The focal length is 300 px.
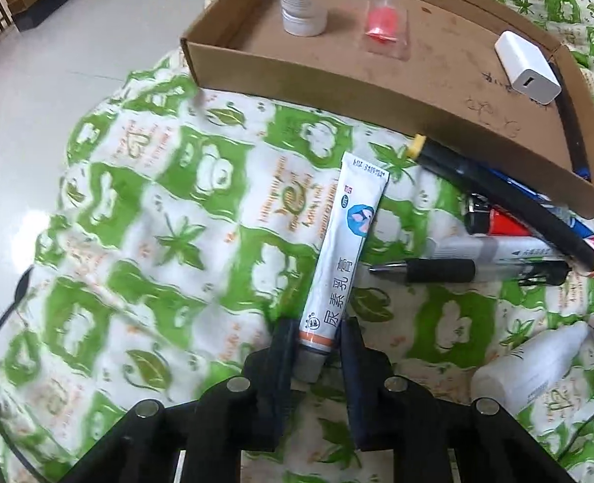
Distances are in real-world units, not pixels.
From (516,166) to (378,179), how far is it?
8.6 centimetres

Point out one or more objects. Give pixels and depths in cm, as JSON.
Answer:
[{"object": "green-patterned cloth", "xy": [133, 230], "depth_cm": 11.9}, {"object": "shallow cardboard tray", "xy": [310, 83], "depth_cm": 13.2}]

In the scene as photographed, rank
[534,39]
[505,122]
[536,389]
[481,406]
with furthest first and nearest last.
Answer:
[534,39] > [505,122] > [536,389] > [481,406]

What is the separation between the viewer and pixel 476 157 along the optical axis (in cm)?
14.5

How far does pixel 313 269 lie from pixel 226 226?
0.135ft

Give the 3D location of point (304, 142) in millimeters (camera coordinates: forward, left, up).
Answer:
(141, -3, 48)

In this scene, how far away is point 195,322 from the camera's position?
0.353 ft

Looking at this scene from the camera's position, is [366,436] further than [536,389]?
No

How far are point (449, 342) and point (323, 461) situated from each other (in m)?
0.077

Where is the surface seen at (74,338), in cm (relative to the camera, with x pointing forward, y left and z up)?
(10.6, 10.3, -4.3)

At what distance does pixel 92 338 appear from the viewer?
0.108 m

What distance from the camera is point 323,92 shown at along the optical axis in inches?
5.38

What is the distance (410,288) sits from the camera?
13.0 centimetres

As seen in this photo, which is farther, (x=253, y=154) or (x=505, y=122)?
(x=505, y=122)

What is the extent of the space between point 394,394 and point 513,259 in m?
0.111

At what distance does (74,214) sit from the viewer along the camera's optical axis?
0.132m

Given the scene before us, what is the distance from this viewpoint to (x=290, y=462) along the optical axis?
0.098m

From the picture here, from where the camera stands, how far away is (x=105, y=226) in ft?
0.393
